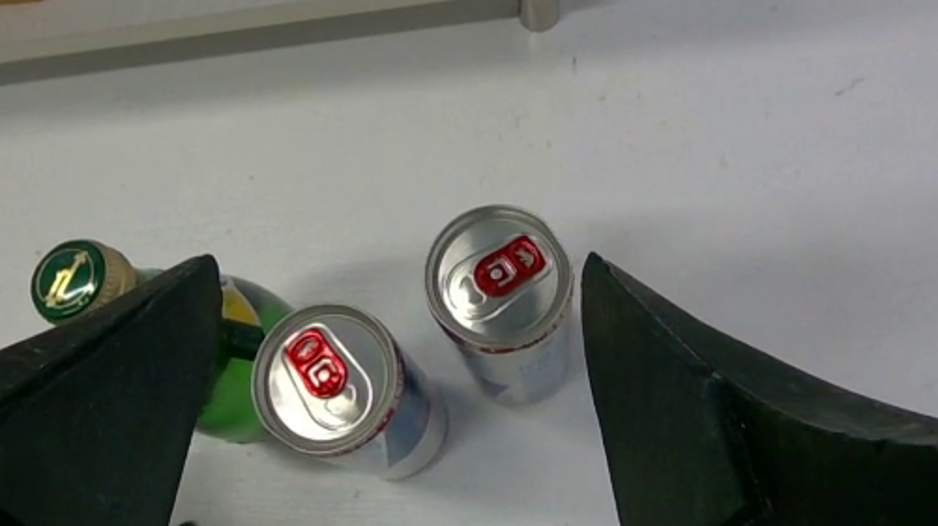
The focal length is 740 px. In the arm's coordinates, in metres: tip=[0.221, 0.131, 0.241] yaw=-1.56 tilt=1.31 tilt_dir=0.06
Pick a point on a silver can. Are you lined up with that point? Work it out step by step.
Silver can: at (497, 270)
Where the gripper would land if lowered vertically: (509, 423)
Error right in the image ~ 0.009 m
Error up in the image ~ 0.035 m
Image right, in the arm's axes = (cos(yaw), sin(yaw)) = (cos(-1.56), sin(-1.56)) = (0.011, -1.000)
Image up, in the arm's axes = (-sin(yaw), cos(yaw)) = (1.000, 0.011)
Move = error right * image right + error up * image up = 0.009 * (0.011, -1.000) + 0.035 * (1.000, 0.011) = (0.035, -0.009) m
New position = tip + move = (0.221, 0.131) + (0.035, -0.009) = (0.256, 0.122) m
Distance to move = sqrt(0.035**2 + (-0.009)**2) = 0.036 m
Lined up (within 0.02 m)? 0.036 >= 0.02, so no
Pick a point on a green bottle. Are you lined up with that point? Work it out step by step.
Green bottle: at (81, 276)
Where the gripper would land if lowered vertically: (509, 423)
Error right in the image ~ -0.111 m
Error up in the image ~ 0.022 m
Image right, in the arm's axes = (cos(yaw), sin(yaw)) = (cos(-1.56), sin(-1.56)) = (0.011, -1.000)
Image up, in the arm's axes = (-sin(yaw), cos(yaw)) = (1.000, 0.011)
Move = error right * image right + error up * image up = -0.111 * (0.011, -1.000) + 0.022 * (1.000, 0.011) = (0.021, 0.111) m
New position = tip + move = (0.221, 0.131) + (0.021, 0.111) = (0.242, 0.242) m
Distance to move = sqrt(0.021**2 + 0.111**2) = 0.113 m
Lined up (within 0.02 m)? 0.113 >= 0.02, so no
